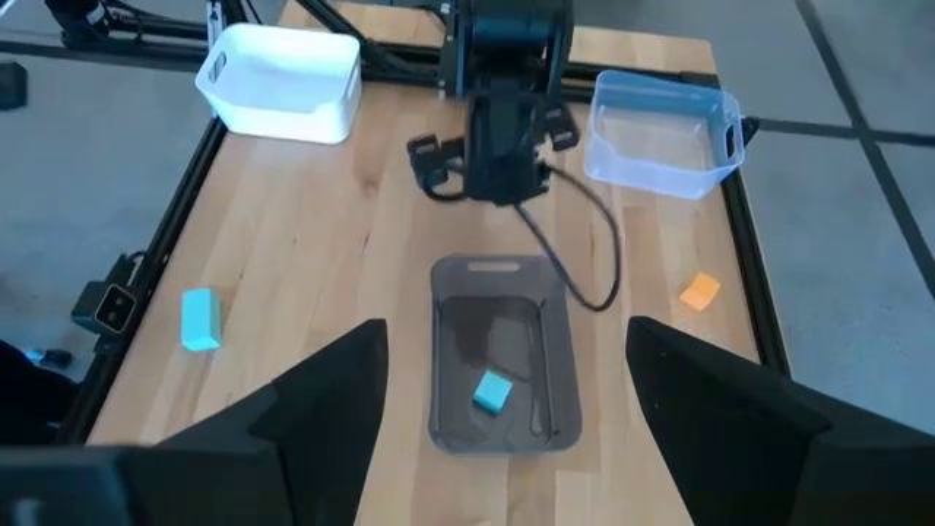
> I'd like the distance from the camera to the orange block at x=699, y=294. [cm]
That's 56.6 cm.
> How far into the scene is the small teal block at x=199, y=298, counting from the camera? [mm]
Looks like 526 mm.
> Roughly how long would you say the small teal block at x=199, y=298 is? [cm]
6.8 cm or so.
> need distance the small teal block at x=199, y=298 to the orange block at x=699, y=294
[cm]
58.0 cm
